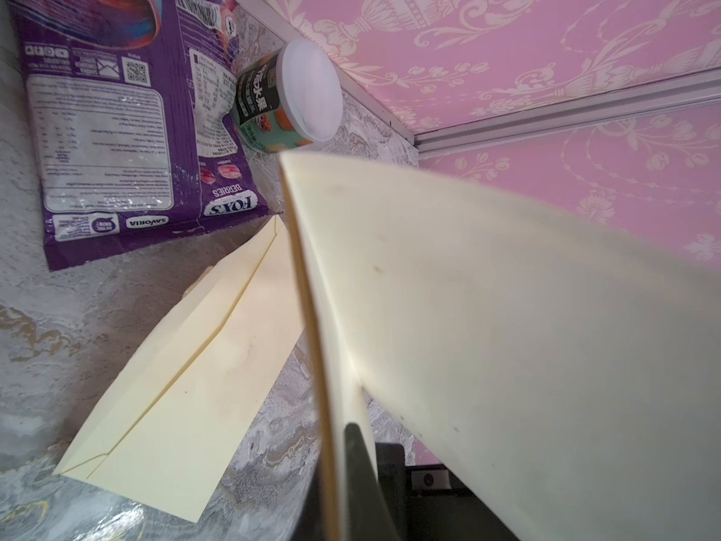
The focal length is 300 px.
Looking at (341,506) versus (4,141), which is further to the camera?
(4,141)

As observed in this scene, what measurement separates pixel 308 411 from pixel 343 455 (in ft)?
0.929

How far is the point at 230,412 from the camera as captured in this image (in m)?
0.251

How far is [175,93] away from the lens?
0.169m

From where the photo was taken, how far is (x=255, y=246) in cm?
26.8

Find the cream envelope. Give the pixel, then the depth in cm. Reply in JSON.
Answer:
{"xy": [194, 374], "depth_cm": 22.3}

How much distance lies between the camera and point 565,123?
1.669 feet

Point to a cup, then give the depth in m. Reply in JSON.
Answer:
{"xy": [289, 99], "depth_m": 0.212}

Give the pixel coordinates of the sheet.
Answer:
(522, 327)

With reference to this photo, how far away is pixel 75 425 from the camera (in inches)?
6.57

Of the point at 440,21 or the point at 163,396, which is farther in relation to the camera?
the point at 440,21

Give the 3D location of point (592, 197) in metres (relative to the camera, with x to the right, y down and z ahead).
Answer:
(0.373, -0.111, 0.511)

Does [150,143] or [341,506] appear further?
[150,143]

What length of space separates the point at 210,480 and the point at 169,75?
271 mm

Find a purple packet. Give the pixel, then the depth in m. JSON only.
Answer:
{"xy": [125, 140], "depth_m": 0.157}

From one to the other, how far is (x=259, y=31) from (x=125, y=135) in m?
0.181

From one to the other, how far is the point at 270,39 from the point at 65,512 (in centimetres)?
36.3

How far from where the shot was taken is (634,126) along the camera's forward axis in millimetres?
483

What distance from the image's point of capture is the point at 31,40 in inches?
5.21

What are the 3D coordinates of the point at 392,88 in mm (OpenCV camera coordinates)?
(47, -256, 454)

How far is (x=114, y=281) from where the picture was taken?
0.180 meters
